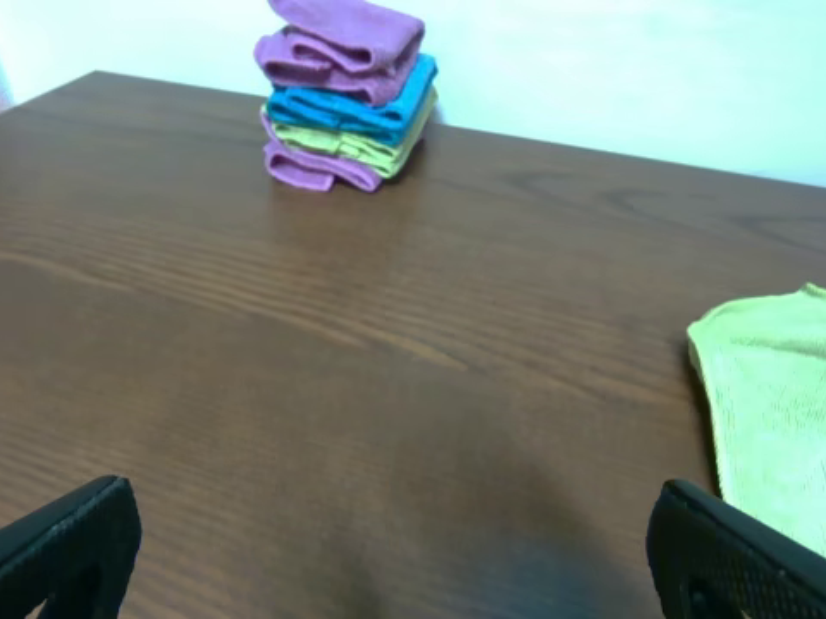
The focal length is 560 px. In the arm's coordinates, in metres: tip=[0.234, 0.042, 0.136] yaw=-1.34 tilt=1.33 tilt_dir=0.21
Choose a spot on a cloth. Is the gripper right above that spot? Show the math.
Cloth: at (819, 375)
Spot straight below the gripper: below the image
Gap right in the image: about 0.274 m
Gap up in the image: about 0.183 m
Image right, in the arm's axes = (cos(yaw), sin(yaw)) = (cos(-1.34), sin(-1.34)) = (0.229, -0.973)
Image up, in the arm's axes = (-sin(yaw), cos(yaw)) = (0.973, 0.229)
Move = gap right * image right + gap up * image up = 0.274 * (0.229, -0.973) + 0.183 * (0.973, 0.229) = (0.241, -0.225) m
Goal = tip + move = (0.234, 0.042) + (0.241, -0.225) = (0.475, -0.183) m
Length of the move = sqrt(0.241^2 + (-0.225)^2) = 0.330 m
Lined up (within 0.02 m)? 0.330 >= 0.02, so no
